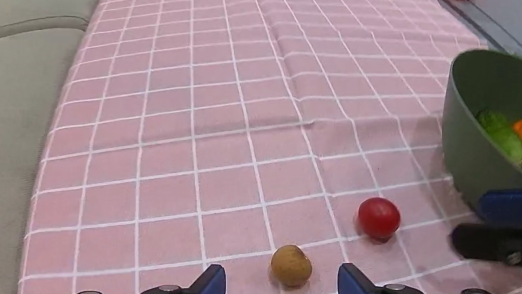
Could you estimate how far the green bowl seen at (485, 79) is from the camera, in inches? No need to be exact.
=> 12 inches
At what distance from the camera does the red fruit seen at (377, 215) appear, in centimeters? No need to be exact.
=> 24 centimeters
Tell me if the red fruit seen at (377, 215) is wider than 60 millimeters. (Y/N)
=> N
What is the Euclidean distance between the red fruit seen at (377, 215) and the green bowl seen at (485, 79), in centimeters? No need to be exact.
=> 20 centimeters
